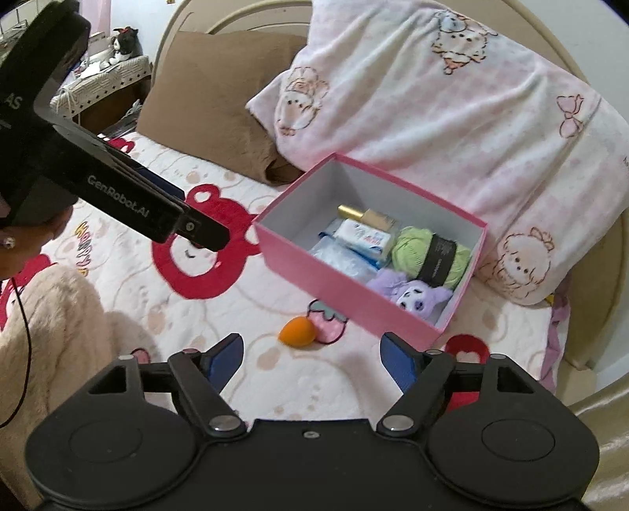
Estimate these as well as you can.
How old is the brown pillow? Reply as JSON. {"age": null, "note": "can't tell from the photo"}
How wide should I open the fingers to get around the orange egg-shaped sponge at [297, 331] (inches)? Close to 1.8 inches.
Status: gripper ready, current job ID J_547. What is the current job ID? The current job ID is J_547.
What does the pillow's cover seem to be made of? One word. Fabric
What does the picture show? A black gripper faces a bed with pillows, an open box of small items and a small orange object, while a person holds another black device on the left.
